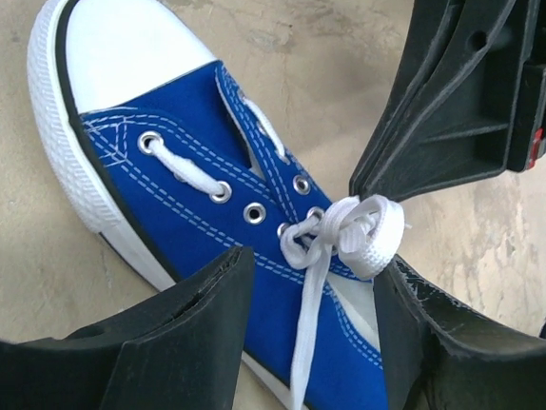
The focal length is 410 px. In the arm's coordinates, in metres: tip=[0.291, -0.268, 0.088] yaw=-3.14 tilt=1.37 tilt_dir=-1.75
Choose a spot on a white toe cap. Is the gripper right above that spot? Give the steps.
White toe cap: at (132, 48)
Where the gripper would land: (312, 254)
Gap right in the picture ≈ -0.070 m
Gap up in the picture ≈ 0.079 m
Picture right, in the arm's axes = (cos(yaw), sin(yaw)) = (cos(-3.14), sin(-3.14)) = (-1.000, -0.002)
Picture up, in the arm's axes = (-sin(yaw), cos(yaw)) = (0.002, -1.000)
Move = gap right × picture right + gap up × picture up = -0.070 × (-1.000, -0.002) + 0.079 × (0.002, -1.000) = (0.070, -0.079) m
Goal = tip + move = (0.291, -0.268) + (0.070, -0.079) = (0.361, -0.347) m
Length of the move = √(0.070² + (-0.079)²) = 0.106 m
Lined up (within 0.02 m)? 0.106 ≥ 0.02, so no
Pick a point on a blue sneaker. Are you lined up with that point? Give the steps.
Blue sneaker: at (185, 182)
Where the gripper would land: (312, 254)
Gap right in the picture ≈ -0.036 m
Gap up in the picture ≈ 0.032 m
Picture right, in the arm's axes = (cos(yaw), sin(yaw)) = (cos(-3.14), sin(-3.14)) = (-1.000, -0.002)
Picture up, in the arm's axes = (-sin(yaw), cos(yaw)) = (0.002, -1.000)
Move = gap right × picture right + gap up × picture up = -0.036 × (-1.000, -0.002) + 0.032 × (0.002, -1.000) = (0.036, -0.032) m
Goal = tip + move = (0.291, -0.268) + (0.036, -0.032) = (0.327, -0.300) m
Length of the move = √(0.036² + (-0.032)²) = 0.048 m
Lined up (within 0.02 m)? 0.048 ≥ 0.02, so no
